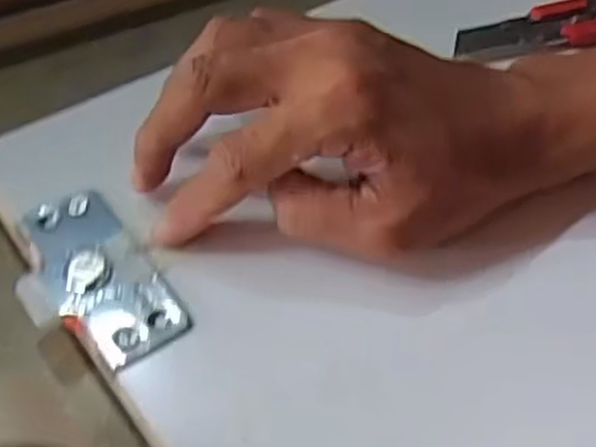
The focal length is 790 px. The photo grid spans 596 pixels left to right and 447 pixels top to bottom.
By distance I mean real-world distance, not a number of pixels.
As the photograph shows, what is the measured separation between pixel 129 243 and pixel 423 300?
0.111m

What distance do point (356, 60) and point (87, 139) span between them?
0.131 m

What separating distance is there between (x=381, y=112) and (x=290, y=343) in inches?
3.35

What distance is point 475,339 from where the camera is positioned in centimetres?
28.1

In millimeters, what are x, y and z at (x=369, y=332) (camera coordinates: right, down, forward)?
(25, 39, 277)

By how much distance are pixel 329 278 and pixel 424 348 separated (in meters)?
0.043

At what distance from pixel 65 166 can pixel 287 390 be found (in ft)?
0.454

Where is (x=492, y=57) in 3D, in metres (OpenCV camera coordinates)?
(0.094, -0.080, 0.376)

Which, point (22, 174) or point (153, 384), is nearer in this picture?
point (153, 384)

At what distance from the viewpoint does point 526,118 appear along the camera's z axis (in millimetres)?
291

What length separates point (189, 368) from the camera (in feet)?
0.866

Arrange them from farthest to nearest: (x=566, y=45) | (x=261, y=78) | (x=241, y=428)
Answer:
1. (x=566, y=45)
2. (x=261, y=78)
3. (x=241, y=428)

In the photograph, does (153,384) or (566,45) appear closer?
(153,384)

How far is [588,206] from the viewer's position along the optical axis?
1.024ft

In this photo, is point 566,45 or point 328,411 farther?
point 566,45

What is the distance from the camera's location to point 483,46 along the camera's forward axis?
378 millimetres

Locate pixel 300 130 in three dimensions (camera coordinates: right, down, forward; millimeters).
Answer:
(1, -31, 263)

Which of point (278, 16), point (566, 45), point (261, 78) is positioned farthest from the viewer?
point (566, 45)

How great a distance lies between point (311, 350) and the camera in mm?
272

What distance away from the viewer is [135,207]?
0.309 meters

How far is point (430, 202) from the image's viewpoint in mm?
275

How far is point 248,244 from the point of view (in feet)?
0.980

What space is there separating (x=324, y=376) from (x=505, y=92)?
4.96 inches
